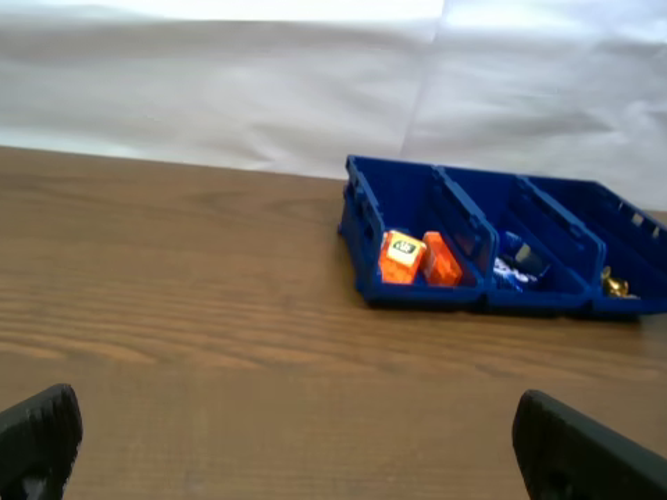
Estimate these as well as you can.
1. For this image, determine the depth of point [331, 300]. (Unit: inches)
About 15.6 in.
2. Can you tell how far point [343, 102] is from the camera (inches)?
About 22.2 in.
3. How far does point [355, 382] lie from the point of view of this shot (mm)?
About 323 mm.
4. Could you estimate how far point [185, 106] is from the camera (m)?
About 0.541 m.
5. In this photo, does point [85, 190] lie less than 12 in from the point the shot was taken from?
No.
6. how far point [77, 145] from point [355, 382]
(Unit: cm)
About 47.3 cm.
